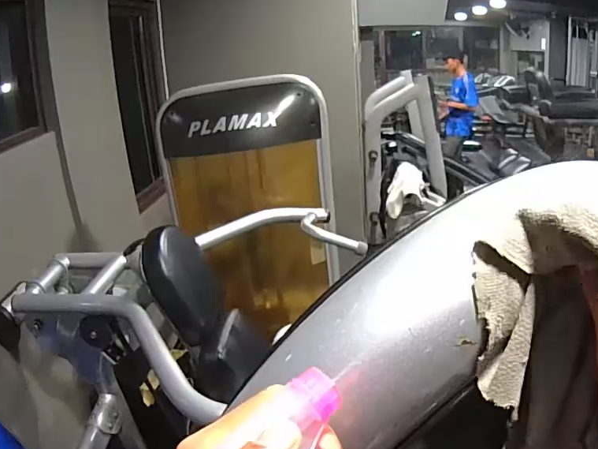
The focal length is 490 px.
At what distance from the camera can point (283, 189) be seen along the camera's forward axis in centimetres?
179.1

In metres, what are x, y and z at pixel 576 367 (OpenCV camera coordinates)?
(0.147, 0.071, 0.219)

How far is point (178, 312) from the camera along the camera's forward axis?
3.829 feet

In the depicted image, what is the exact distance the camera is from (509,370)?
21.9 cm

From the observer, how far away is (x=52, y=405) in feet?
4.99

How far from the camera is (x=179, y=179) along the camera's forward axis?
6.507 ft

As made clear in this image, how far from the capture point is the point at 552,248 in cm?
21.8

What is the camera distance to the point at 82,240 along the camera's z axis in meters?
1.88

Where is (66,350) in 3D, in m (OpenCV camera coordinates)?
(-0.732, 0.344, 1.337)

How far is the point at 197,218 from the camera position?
2.10 meters

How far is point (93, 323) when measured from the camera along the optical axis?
118.1cm
